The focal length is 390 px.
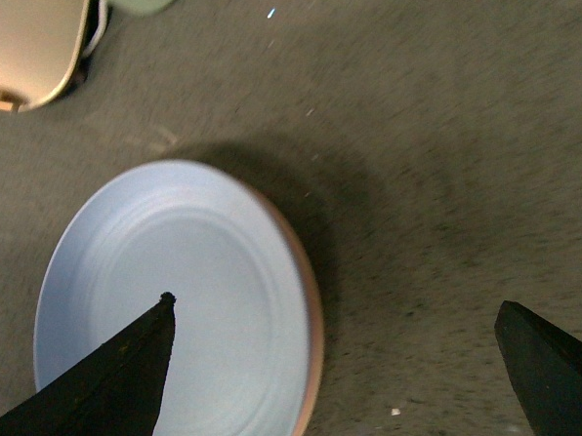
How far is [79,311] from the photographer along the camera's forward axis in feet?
0.98

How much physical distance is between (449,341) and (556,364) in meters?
0.14

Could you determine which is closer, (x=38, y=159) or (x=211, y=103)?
(x=211, y=103)

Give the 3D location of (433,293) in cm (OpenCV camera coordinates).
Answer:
(7.9, 4.2, 21.4)

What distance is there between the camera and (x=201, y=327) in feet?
0.85

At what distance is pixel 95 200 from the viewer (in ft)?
0.93

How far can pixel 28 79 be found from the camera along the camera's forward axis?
367 millimetres

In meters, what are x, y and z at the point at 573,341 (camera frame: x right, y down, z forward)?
(0.061, 0.027, 0.081)

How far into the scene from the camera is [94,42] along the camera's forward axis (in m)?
0.39

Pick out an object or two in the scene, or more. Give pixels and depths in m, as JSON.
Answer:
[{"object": "light blue plate", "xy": [211, 313], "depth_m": 0.259}]

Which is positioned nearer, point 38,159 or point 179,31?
point 179,31

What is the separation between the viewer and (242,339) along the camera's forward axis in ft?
0.80

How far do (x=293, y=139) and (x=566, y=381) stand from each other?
226 millimetres

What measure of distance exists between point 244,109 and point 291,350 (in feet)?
0.60

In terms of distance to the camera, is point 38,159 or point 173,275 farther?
point 38,159

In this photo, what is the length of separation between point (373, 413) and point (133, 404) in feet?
0.57

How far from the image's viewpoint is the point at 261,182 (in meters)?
0.28

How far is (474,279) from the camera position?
8.06 inches
